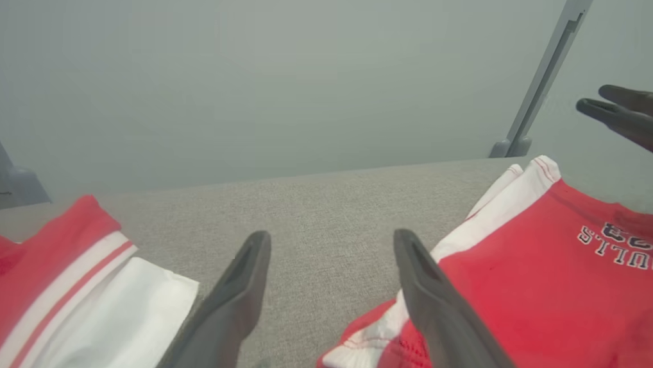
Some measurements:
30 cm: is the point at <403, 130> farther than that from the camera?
yes
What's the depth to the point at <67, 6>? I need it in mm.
about 415 mm
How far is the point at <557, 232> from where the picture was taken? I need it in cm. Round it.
about 22 cm
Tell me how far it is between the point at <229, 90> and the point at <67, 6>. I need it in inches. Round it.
about 9 in
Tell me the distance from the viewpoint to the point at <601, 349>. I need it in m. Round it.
about 0.13 m
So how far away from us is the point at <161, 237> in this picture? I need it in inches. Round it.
about 9 in
